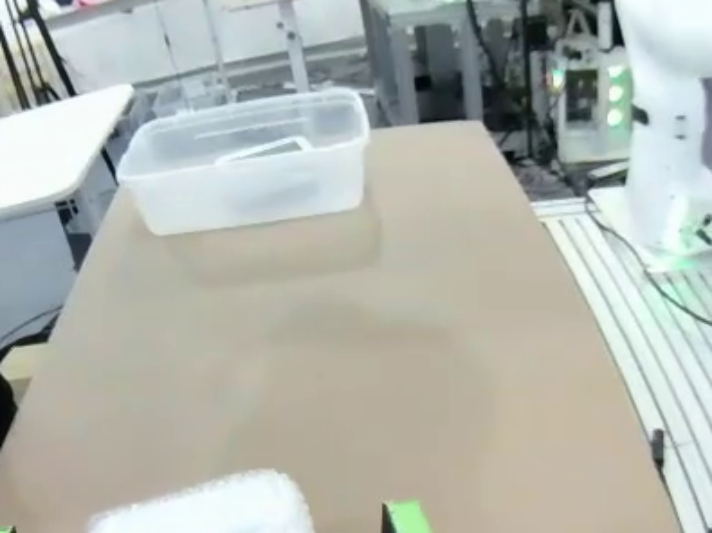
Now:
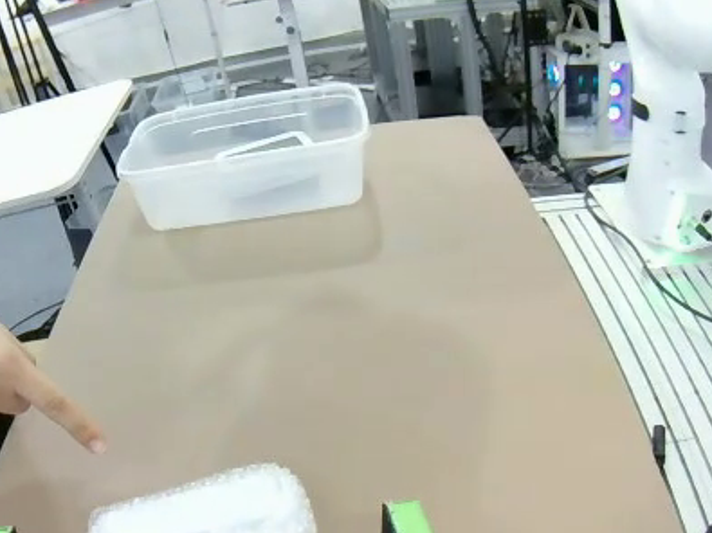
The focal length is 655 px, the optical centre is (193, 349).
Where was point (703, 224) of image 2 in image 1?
[704, 228]
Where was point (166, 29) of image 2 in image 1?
[167, 34]
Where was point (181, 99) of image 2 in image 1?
[181, 104]
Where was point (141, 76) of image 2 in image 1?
[142, 81]
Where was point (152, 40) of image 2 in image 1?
[153, 45]
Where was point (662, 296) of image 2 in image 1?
[662, 300]
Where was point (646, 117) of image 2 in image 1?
[646, 122]
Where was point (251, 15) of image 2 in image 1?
[252, 20]
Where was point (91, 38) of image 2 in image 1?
[92, 43]
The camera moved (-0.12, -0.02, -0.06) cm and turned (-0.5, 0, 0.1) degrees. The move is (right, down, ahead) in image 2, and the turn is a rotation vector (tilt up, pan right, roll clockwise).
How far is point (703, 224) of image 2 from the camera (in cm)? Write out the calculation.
Match in image 1: (704, 228)
Lens distortion: too large to triangulate
Estimated depth ≈ 73.5 cm
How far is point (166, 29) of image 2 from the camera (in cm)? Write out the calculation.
Match in image 1: (167, 34)
Lens distortion: too large to triangulate
Estimated depth ≈ 397.5 cm
